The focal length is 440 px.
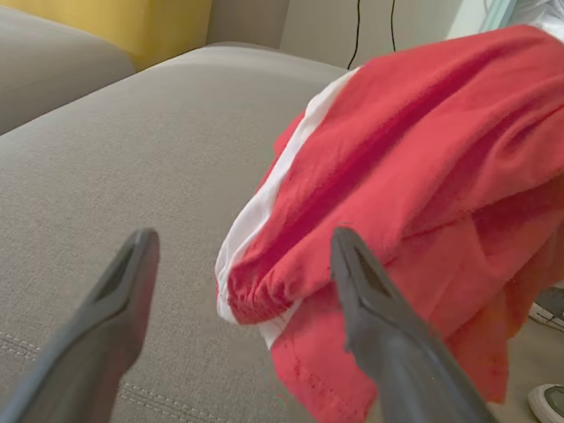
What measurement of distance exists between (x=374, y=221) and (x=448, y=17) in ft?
4.653

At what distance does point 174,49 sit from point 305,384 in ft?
3.424

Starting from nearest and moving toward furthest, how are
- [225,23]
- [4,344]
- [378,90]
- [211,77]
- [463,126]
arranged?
[463,126] → [378,90] → [4,344] → [211,77] → [225,23]

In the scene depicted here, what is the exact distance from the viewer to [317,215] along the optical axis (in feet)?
0.569

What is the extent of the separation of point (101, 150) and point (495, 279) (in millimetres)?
472

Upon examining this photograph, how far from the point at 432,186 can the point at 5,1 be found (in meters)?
1.270

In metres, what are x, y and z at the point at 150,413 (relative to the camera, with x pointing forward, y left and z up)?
(0.313, 0.094, -0.145)

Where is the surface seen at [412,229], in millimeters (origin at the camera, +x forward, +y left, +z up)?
(142, -41, -6)

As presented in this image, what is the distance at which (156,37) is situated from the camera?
1007mm

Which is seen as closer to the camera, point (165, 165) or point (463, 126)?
point (463, 126)

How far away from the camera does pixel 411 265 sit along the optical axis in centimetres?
14.5

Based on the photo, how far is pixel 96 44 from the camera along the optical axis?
3.012ft

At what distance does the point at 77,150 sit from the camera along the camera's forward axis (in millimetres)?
499

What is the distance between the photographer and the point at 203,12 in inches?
43.52

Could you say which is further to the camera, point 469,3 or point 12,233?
point 469,3

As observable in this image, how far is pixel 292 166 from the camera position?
0.175 meters

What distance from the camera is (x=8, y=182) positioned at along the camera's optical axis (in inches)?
16.87

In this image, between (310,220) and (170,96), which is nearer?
(310,220)

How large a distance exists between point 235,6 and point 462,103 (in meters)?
1.213

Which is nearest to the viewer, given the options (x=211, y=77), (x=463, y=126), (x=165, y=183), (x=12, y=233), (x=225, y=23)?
(x=463, y=126)

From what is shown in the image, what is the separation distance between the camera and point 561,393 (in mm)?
821

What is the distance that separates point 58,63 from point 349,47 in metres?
0.938

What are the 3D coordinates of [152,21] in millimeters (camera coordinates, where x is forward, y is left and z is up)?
(983, 303, 445)
